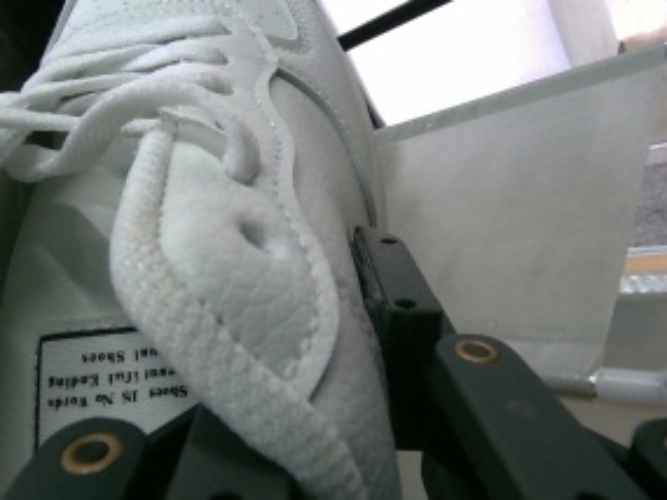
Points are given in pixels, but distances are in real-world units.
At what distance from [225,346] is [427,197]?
0.288 m

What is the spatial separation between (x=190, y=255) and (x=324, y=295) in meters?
0.019

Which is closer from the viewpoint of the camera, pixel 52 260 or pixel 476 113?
pixel 52 260

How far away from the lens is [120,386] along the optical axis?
3.36 inches

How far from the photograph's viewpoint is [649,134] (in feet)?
0.865

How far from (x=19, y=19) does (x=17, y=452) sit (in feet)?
5.024

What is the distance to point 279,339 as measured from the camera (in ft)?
0.215

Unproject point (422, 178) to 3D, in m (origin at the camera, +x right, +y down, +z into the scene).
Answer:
(0.061, -0.050, 0.360)

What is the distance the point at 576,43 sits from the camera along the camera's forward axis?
1.760 meters

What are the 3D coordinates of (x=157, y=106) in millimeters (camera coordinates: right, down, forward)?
(-32, -26, 89)

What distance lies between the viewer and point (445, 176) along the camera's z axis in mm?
344

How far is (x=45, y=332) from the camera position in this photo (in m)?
0.091

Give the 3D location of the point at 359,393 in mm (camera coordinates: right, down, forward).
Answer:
(3, 19, 68)

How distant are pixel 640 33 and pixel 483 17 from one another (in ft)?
3.718

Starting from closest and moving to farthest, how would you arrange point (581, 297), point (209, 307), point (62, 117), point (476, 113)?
point (209, 307) → point (62, 117) → point (581, 297) → point (476, 113)

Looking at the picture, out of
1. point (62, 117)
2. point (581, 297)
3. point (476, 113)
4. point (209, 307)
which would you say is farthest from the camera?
point (476, 113)

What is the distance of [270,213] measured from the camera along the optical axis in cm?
7.7

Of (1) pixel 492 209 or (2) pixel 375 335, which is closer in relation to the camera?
(2) pixel 375 335

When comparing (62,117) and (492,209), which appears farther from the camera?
(492,209)

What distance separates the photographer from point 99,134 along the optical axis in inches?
3.65

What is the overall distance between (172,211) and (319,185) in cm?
3.0

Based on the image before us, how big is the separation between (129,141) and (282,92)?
1.31 inches

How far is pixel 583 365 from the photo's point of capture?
6.85 inches
